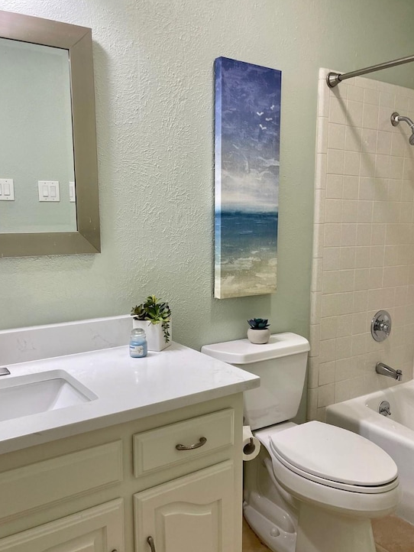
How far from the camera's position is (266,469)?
1918 millimetres

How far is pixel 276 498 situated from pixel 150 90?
160 cm

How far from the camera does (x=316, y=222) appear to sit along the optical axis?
2148 mm

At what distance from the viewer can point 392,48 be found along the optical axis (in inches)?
91.7

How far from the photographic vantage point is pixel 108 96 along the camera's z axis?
1.59 m

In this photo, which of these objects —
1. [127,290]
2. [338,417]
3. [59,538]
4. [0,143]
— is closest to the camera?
[59,538]

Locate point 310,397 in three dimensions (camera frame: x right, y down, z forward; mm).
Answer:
(476, 557, 2204)

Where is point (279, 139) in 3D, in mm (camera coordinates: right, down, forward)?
(296, -553, 1981)

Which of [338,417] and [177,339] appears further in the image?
[338,417]

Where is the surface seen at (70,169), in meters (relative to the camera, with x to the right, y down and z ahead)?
(-0.43, -0.33, 1.53)

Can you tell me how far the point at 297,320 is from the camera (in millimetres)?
2169

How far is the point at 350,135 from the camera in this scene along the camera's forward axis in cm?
220

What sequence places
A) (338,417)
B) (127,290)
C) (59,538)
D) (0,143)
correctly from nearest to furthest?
(59,538)
(0,143)
(127,290)
(338,417)

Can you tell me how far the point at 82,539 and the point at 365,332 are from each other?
5.58 feet

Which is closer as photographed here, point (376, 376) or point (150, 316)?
point (150, 316)

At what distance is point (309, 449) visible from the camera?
65.6 inches

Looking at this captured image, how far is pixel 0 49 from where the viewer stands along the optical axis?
1391 millimetres

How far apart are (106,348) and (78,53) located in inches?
36.4

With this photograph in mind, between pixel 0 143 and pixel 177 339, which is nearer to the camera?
pixel 0 143

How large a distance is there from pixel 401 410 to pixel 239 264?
1318 millimetres

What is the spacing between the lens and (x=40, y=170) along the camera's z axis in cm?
148

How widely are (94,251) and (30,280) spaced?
0.22 m

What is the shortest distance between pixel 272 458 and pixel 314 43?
1678 mm
